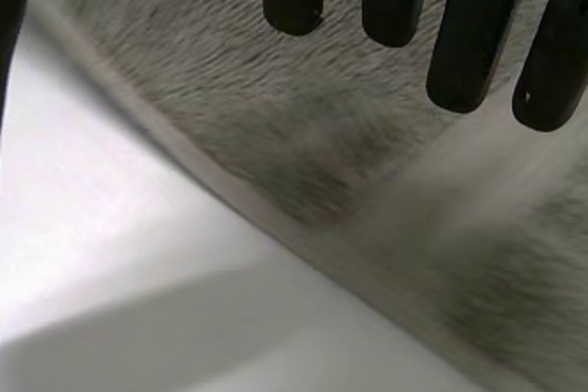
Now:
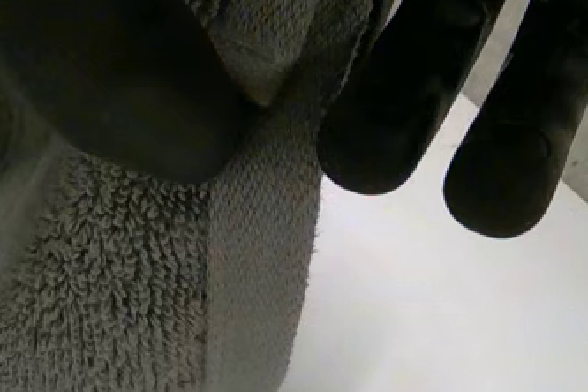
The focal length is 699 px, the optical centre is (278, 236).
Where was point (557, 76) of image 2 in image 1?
moved
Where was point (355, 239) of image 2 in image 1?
out of view
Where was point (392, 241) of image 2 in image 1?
out of view
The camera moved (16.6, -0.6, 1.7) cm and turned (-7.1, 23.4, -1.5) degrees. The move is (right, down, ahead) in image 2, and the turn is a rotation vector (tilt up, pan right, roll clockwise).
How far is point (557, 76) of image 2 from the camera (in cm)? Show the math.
Match in image 1: it moved, so can't triangulate
Estimated depth: about 11.3 cm
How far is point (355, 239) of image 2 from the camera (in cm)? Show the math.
Match in image 1: out of view, so can't triangulate
Estimated depth: about 36.6 cm
